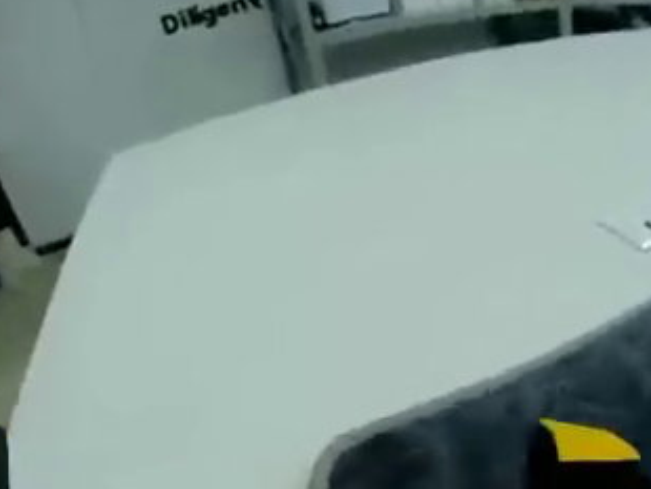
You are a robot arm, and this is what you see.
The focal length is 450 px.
Query: Report the depth value at point x=53, y=126. I need it in feet. Roughly is fine.
Result: 8
Query: Report the depth value at point x=47, y=131. I need it in feet. Roughly is fine.
Result: 8
Query: Report the depth value at point x=135, y=120. I need it in feet. Roughly is fine.
Result: 8
Query: Report the depth value at point x=101, y=66. I need it in feet. Roughly is fine.
Result: 8
Query: Report the depth value at point x=156, y=120. I need it in feet. Roughly is fine.
Result: 9
Query: Report the depth value at point x=274, y=17. I need it in feet. Roughly is fine.
Result: 8
Query: how far apart point x=47, y=131 and point x=101, y=66
I need it in feet. Roughly is fine.
Result: 2
